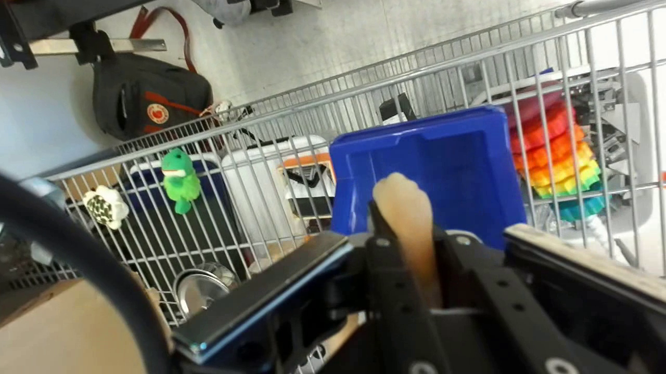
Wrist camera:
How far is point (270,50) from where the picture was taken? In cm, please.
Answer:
approximately 105.7 cm
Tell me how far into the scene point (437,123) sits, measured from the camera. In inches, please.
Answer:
approximately 11.9 in
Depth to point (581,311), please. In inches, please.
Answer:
approximately 4.0 in
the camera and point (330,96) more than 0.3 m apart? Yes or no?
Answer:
yes
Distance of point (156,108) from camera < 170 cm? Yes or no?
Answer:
yes
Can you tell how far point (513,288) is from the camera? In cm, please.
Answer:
approximately 9.4 cm
